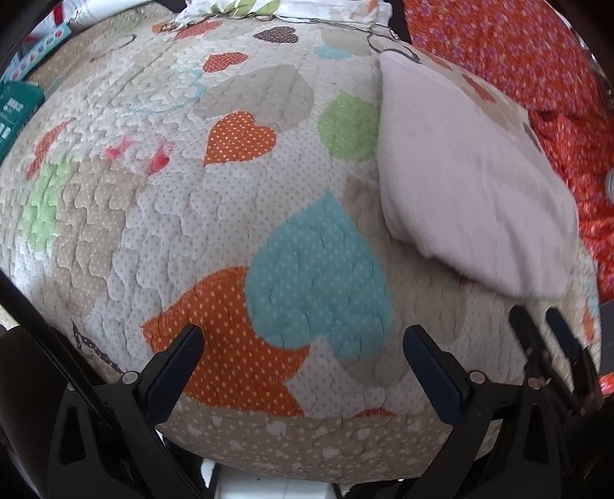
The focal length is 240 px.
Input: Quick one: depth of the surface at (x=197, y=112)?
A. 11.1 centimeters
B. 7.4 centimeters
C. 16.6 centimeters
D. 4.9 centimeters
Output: C.
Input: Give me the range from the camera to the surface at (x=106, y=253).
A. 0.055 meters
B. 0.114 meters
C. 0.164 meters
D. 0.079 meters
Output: B.
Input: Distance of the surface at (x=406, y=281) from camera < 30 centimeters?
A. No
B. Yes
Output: B.
